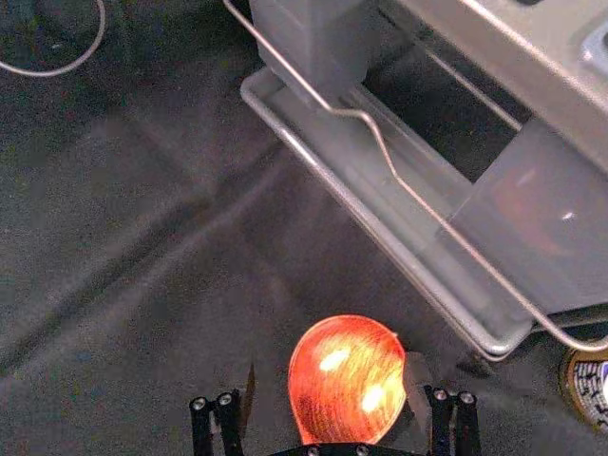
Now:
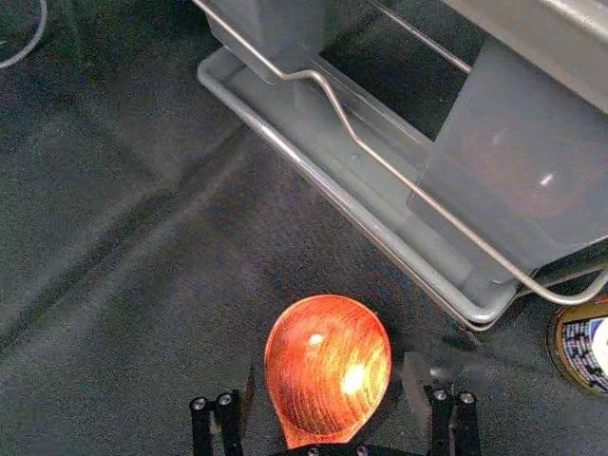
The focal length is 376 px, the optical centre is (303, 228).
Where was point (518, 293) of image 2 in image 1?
[533, 328]
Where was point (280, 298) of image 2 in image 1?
[306, 314]
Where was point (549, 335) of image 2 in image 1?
[561, 371]
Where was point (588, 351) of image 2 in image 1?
[599, 392]
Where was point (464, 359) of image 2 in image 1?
[476, 386]
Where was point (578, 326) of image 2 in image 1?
[590, 366]
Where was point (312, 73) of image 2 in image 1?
[361, 114]
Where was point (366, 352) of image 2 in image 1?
[384, 372]
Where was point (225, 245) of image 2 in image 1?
[256, 257]
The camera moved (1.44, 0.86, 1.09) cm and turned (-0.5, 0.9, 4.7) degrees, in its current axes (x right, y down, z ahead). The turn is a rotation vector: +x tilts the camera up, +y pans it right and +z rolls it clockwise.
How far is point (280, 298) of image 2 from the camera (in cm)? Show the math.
Match in image 1: (306, 314)
Lens distortion: small
With the camera's turn undone = (306, 314) rotated by (0.5, -0.9, -4.7) degrees = (307, 310)
Disparity in x = 307 − 280 = 27 px
Pixels from centre = 307 − 303 = 4 px
Depth = (focal length × move right − pixels from centre × move ahead) ÷ disparity = (376 × 1.44 − 4 × 1.09) ÷ 27 = (541.44 − 4.36) ÷ 27 = 537.08 ÷ 27 = 19.9 cm
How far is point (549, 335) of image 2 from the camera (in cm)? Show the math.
Match in image 1: (561, 371)
Lens distortion: small
With the camera's turn undone = (561, 371) rotated by (0.5, -0.9, -4.7) degrees = (562, 345)
Disparity in x = 562 − 549 = 13 px
Pixels from centre = 562 − 303 = 259 px
Depth = (focal length × move right − pixels from centre × move ahead) ÷ disparity = (376 × 1.44 − 259 × 1.09) ÷ 13 = (541.44 − 282.31) ÷ 13 = 259.13 ÷ 13 = 19.9 cm
